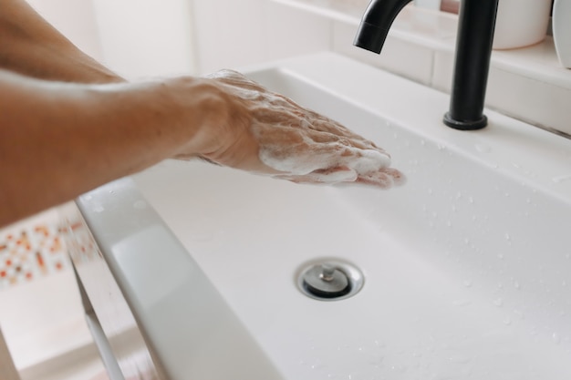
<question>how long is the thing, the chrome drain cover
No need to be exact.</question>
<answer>Measured end to end, the chrome drain cover is approximately 7 cm.</answer>
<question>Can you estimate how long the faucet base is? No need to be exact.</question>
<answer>A ruler laid along the faucet base would read about 5 cm.</answer>
